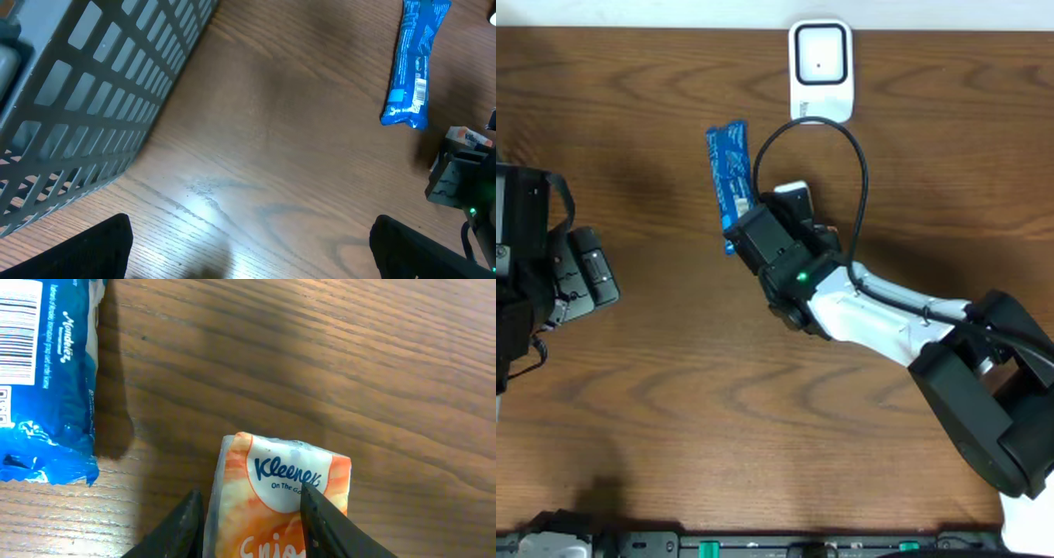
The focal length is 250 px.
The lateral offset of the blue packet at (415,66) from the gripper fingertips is 23.1 cm right.
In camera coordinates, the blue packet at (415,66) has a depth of 34.8 cm.
